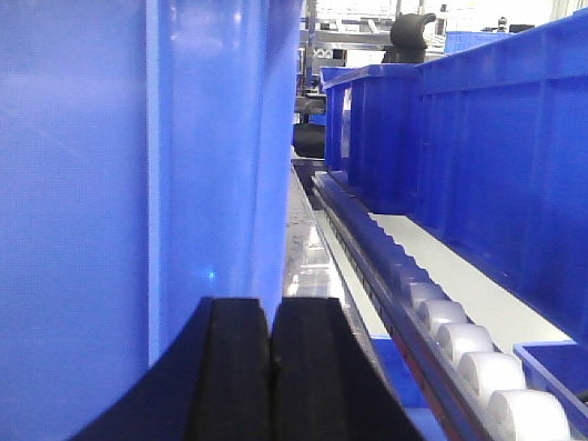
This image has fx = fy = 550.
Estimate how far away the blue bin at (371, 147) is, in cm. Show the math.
Actual span ~ 17.4 cm
Edge pixels: (371, 66), (371, 210)
Span in the image = 210 - 66 = 144 px
Depth = focal length * actual span / span in the image = 550 * 17.4 / 144 = 66.5 cm
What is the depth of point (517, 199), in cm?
37.1
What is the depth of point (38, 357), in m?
0.20
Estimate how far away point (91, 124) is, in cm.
17.8
